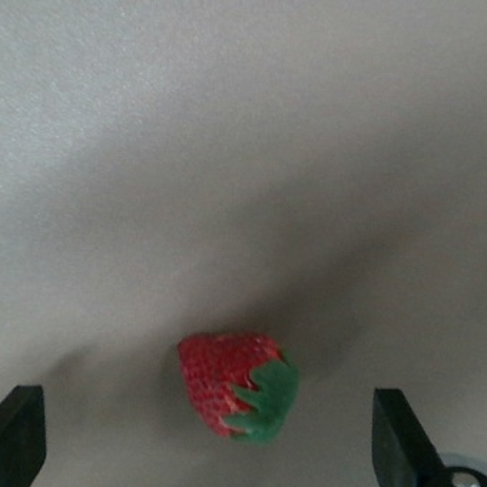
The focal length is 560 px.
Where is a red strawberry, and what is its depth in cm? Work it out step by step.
Pixel: (242, 383)
Edges: (186, 388), (297, 388)
Apparent span = 297 − 186 = 111 px
Real span ≈ 3.3 cm
Depth = focal length × real span ÷ apparent span = 560 × 3.3 ÷ 111 = 16.6 cm
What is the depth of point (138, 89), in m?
0.17
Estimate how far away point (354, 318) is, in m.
0.18
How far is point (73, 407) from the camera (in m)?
0.17
